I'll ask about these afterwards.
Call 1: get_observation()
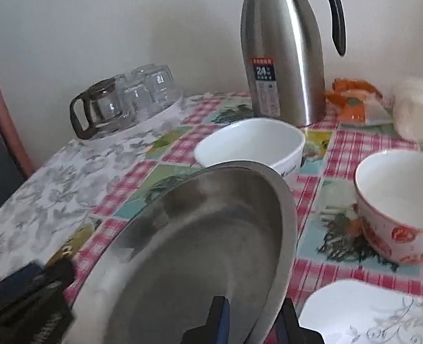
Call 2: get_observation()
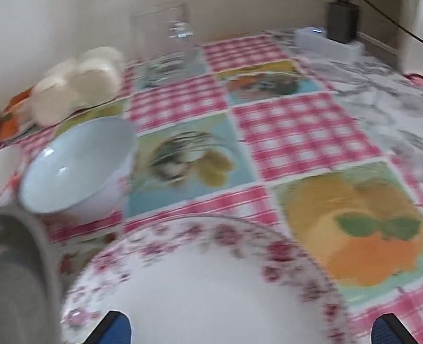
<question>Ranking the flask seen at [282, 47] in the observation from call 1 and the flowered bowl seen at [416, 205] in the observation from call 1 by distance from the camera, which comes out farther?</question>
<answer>The flask.</answer>
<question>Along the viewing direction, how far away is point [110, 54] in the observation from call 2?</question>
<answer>Around 416 millimeters.</answer>
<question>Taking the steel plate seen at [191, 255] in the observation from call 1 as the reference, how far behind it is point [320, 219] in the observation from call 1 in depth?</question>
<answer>Around 93 millimeters.</answer>
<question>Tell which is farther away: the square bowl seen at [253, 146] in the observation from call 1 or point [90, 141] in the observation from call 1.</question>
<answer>Point [90, 141] in the observation from call 1.</answer>
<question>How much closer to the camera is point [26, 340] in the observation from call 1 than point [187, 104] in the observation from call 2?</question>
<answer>281 millimeters.</answer>
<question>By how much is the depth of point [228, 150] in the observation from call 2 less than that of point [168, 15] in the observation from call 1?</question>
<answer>367 millimeters.</answer>
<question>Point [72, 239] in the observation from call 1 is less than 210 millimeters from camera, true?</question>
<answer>No.</answer>
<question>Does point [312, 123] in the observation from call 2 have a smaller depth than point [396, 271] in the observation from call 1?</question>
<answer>No.</answer>
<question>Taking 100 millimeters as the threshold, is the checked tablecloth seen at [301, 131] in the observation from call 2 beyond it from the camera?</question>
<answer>Yes.</answer>
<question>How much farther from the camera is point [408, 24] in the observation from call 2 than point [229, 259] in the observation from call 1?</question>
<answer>163 millimeters.</answer>
